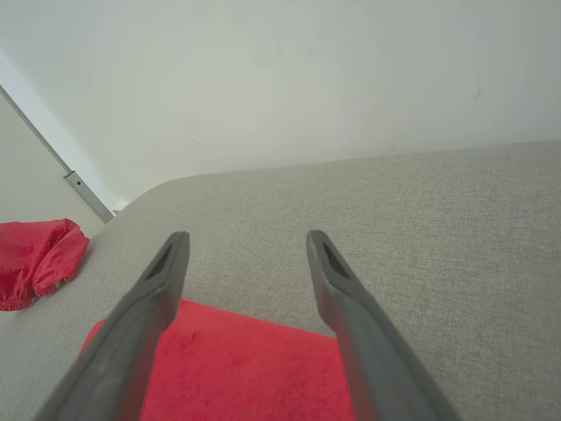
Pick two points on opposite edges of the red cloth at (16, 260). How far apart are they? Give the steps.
Real size ≈ 12.5 cm
Endpoints: (9, 222), (26, 306)
Apparent size = √((26 − 9)² + (306 − 222)²) = 86 px
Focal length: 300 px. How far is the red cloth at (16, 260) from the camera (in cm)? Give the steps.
Distance from the camera = focal length × real size ÷ apparent size = 300 × 12.5 ÷ 86 = 43.6 cm
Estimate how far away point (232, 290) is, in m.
0.243
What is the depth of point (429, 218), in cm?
22.0
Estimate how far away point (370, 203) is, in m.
0.262
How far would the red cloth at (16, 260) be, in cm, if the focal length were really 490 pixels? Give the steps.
Distance from the camera = focal length × real size ÷ apparent size = 490 × 12.5 ÷ 86 = 71.2 cm
